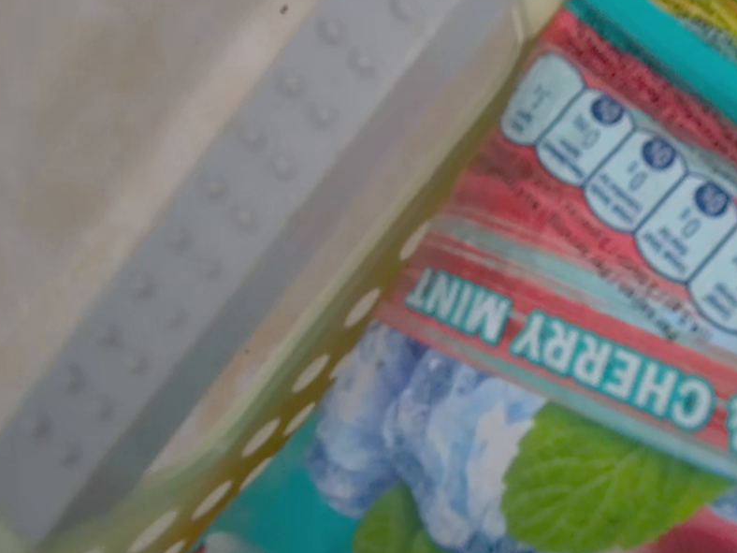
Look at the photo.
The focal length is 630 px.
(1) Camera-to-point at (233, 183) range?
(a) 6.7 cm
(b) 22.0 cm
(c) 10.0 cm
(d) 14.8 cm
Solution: a
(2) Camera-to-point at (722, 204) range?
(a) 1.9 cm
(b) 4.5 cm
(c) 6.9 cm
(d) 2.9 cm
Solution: c
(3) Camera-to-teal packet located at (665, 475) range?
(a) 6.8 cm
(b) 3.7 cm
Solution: a
